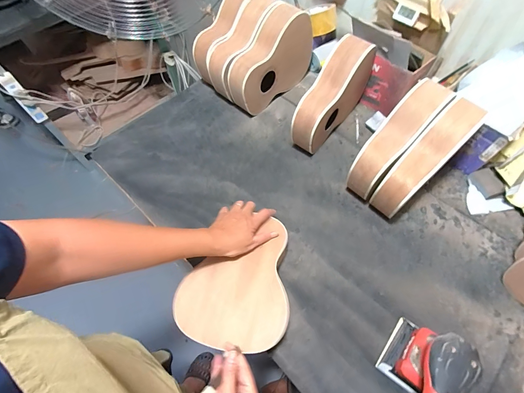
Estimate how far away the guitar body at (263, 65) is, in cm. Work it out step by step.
Edge pixels: (308, 15), (237, 106)
True size ≈ 31.1 cm
Size in the image = √((308 - 237)² + (106 - 15)²) = 115 px
Focal length ≈ 280 px
Distance from the camera = focal length · true size / size in the image = 280 · 31.1 / 115 = 75.7 cm
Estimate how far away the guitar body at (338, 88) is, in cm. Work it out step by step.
Edge pixels: (367, 41), (298, 148)
True size ≈ 31.2 cm
Size in the image = √((367 - 298)² + (148 - 41)²) = 127 px
Distance from the camera = focal length · true size / size in the image = 280 · 31.2 / 127 = 68.8 cm
